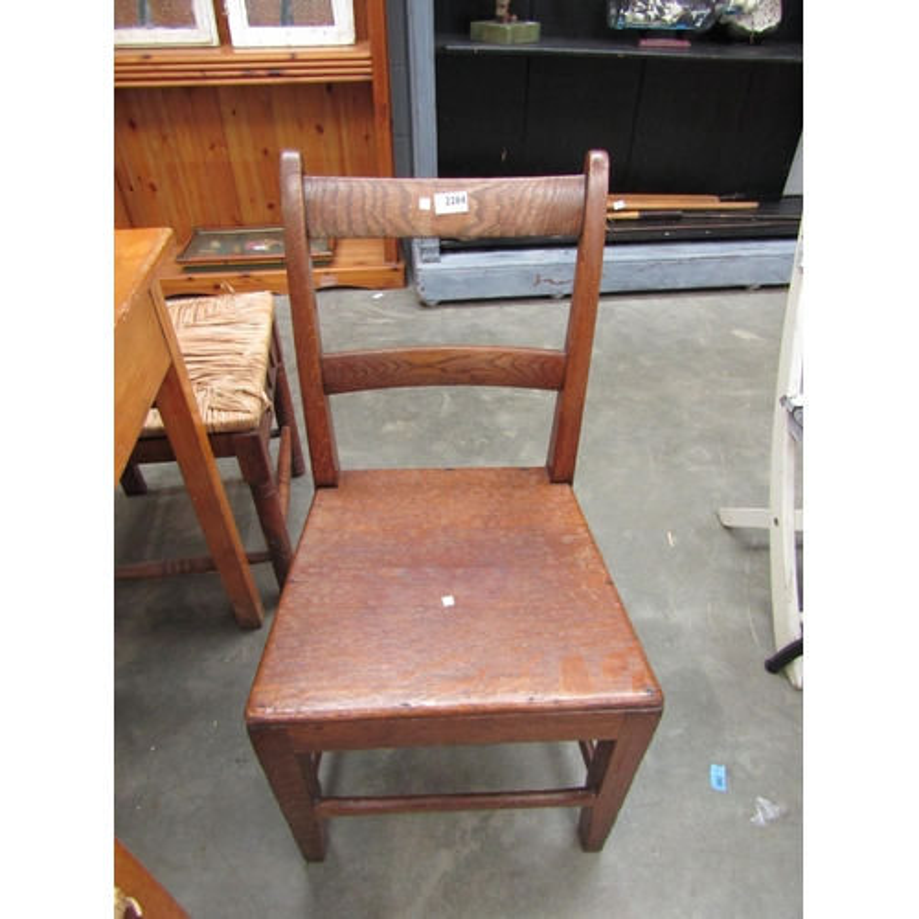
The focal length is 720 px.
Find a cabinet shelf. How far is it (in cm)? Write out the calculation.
Location: (629, 48)
Edges: (434, 45), (802, 52)
Size in pixels = √((802 - 434)² + (52 - 45)²) = 368 px
True size ≈ 112.0 cm
Depth = focal length · true size / size in pixels = 720 · 112.0 / 368 = 219.1 cm
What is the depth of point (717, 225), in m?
2.470
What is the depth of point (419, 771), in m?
1.092
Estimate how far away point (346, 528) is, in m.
0.941
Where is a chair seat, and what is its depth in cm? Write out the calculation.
Location: (449, 609)
Edges: (276, 616), (618, 598)
Size in pixels = √((618 - 276)² + (616 - 598)²) = 342 px
True size ≈ 39.4 cm
Depth = focal length · true size / size in pixels = 720 · 39.4 / 342 = 82.9 cm
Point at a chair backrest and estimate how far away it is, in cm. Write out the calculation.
Location: (443, 221)
Edges: (289, 294), (598, 280)
Size in pixels = √((598 - 289)² + (294 - 280)²) = 309 px
True size ≈ 37.6 cm
Depth = focal length · true size / size in pixels = 720 · 37.6 / 309 = 87.6 cm
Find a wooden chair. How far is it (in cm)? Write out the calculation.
Location: (445, 544)
Edges: (445, 181), (451, 809)
Size in pixels = √((451 - 445)² + (809 - 181)²) = 628 px
True size ≈ 74.5 cm
Depth = focal length · true size / size in pixels = 720 · 74.5 / 628 = 85.4 cm
